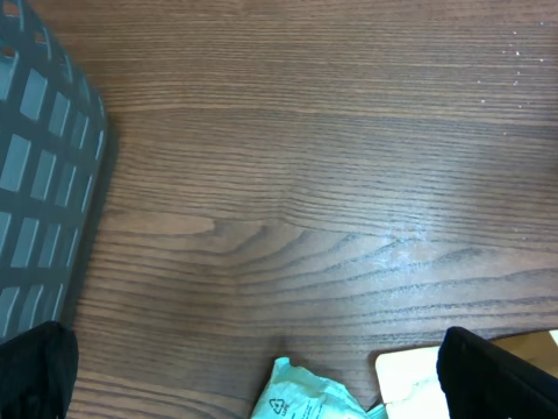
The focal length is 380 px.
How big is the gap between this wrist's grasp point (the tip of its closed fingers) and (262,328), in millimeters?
177

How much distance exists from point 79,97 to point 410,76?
0.232 meters

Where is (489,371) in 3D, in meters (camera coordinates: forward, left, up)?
(0.078, -0.042, -0.033)

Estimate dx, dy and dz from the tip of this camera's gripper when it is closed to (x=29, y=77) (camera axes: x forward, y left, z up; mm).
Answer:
(72, 109, 95)

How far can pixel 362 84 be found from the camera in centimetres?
29.2

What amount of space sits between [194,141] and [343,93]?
0.394 ft

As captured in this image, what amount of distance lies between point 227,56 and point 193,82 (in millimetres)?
34

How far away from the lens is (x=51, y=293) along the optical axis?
0.217 meters

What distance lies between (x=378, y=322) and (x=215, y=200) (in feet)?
0.472

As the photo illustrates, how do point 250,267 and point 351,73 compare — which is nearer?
point 250,267

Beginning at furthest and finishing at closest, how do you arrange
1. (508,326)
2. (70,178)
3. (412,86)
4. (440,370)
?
(412,86), (508,326), (70,178), (440,370)

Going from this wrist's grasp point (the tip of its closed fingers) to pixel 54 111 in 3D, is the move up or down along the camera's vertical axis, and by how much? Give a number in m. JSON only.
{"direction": "up", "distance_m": 0.085}

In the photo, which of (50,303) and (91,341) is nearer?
(50,303)

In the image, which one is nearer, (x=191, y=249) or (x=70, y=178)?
(x=70, y=178)

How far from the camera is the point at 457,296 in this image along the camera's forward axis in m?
0.261

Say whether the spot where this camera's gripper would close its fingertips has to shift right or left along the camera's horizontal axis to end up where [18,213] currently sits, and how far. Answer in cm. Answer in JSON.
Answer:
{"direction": "left", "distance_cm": 11.9}

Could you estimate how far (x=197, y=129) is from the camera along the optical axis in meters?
0.293

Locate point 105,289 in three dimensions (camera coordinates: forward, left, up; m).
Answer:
(0.275, 0.131, -0.060)

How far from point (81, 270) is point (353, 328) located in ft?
0.658

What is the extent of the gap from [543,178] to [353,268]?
0.145 meters

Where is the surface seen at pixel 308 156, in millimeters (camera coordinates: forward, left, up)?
(284, -21, 39)

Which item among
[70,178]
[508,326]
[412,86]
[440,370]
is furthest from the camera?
[412,86]

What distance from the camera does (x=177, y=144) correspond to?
0.958 feet

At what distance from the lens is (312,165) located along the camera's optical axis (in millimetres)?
283

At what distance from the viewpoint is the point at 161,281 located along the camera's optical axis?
0.274m

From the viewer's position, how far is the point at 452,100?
285mm

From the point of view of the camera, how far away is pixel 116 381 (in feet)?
0.863
